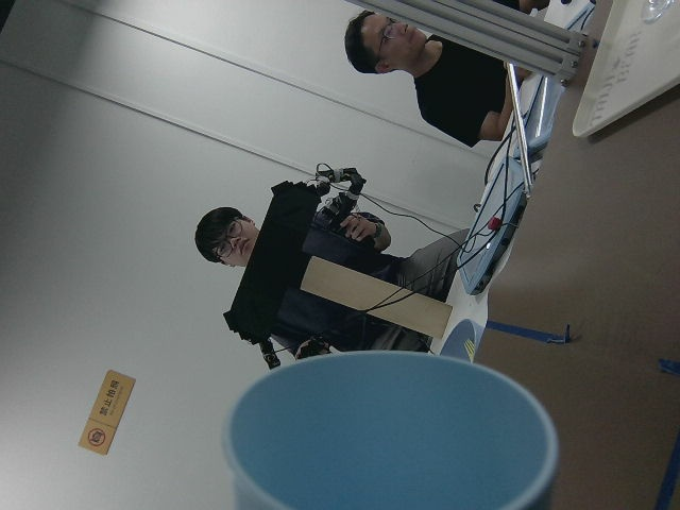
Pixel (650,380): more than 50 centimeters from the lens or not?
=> no
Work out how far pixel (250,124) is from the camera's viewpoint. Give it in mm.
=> Pixel (250,124) sits about 2689 millimeters away.
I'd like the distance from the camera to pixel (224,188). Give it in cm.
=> 265.6 centimeters from the camera.
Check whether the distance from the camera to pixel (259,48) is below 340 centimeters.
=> yes
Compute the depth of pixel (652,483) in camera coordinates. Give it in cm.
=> The depth is 30.4 centimeters.
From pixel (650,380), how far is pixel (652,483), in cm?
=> 6.8 centimeters or so.
